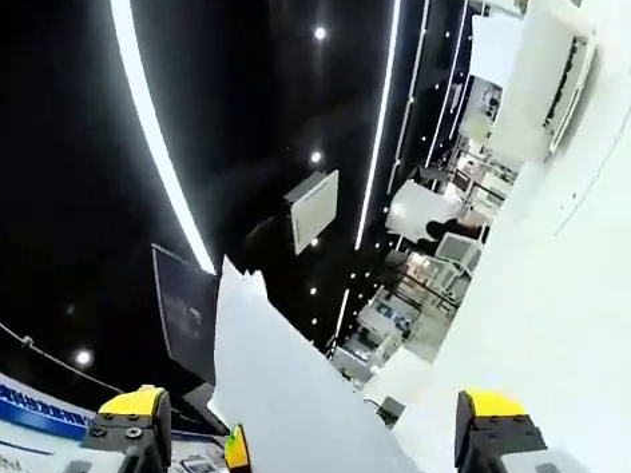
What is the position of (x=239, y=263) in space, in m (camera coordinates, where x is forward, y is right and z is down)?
(3.445, -0.949, 0.334)

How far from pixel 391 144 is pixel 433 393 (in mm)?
5266

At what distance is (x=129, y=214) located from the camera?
2.001m

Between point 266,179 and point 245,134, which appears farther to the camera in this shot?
point 266,179

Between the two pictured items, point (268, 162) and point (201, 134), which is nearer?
point (201, 134)

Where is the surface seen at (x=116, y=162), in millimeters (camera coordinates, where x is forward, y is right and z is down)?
(1727, -1511, -621)

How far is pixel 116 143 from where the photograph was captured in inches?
65.20

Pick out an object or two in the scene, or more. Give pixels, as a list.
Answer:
- papers [310, 438]

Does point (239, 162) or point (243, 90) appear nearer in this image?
point (243, 90)

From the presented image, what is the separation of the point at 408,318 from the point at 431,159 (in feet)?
13.226

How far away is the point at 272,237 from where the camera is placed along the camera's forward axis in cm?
369.0

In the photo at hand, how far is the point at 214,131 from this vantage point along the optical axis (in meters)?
2.338

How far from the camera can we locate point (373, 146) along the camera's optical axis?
451.9cm

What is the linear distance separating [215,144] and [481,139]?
5759 millimetres

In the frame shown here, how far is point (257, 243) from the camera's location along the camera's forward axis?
3.528m

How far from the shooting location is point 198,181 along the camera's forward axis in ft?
8.081

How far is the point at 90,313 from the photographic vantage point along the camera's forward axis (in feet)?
6.371

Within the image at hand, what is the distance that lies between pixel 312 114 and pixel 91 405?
159.57 inches
